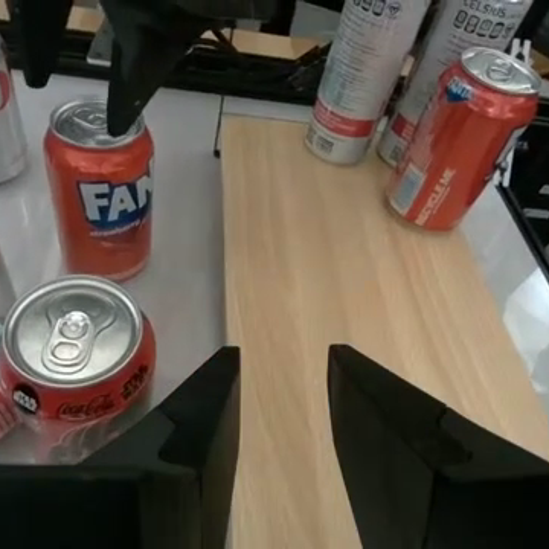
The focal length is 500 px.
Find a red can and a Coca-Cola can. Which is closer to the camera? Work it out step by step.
Red can: pixel (482, 107), depth ≈ 30.6 cm
Coca-Cola can: pixel (75, 356), depth ≈ 19.5 cm
Comparison: 19.5 < 30.6
Closer to the camera: Coca-Cola can
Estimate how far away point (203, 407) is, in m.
0.07
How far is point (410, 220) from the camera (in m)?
0.38
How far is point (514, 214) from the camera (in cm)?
50.5
